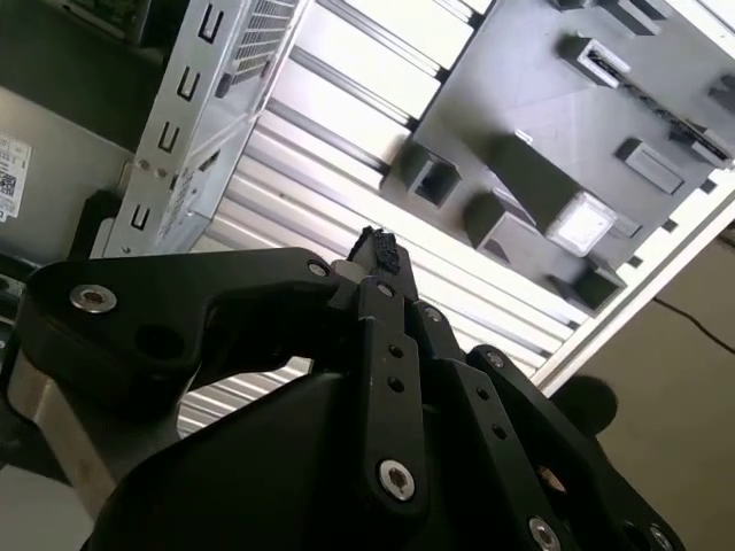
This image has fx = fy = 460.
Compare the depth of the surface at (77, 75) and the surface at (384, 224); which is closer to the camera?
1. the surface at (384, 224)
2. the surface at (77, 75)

2.

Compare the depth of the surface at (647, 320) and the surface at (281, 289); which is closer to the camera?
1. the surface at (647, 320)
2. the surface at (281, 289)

2.

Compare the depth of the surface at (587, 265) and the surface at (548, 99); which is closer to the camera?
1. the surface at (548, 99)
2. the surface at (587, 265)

1.

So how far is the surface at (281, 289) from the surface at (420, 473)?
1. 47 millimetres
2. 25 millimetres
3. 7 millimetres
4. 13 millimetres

1.

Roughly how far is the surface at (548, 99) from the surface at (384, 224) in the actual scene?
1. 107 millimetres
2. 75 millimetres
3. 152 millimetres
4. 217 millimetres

3.

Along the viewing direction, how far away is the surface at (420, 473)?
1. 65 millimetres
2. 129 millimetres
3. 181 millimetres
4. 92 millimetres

1.

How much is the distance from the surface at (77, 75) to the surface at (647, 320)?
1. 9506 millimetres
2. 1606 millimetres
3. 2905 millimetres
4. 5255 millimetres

2.

